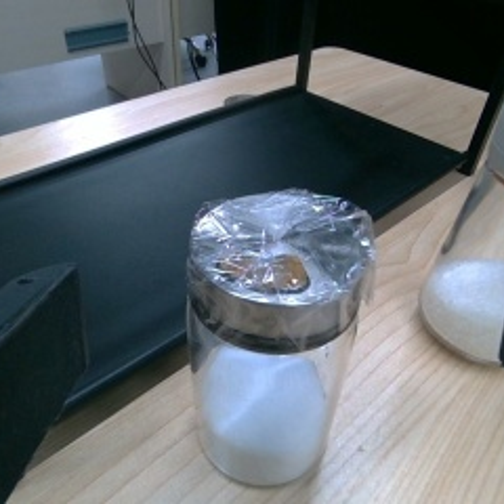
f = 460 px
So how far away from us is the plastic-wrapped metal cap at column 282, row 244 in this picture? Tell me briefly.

The depth of the plastic-wrapped metal cap at column 282, row 244 is 14.0 centimetres.

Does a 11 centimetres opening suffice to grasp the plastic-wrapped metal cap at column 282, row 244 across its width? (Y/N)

Y

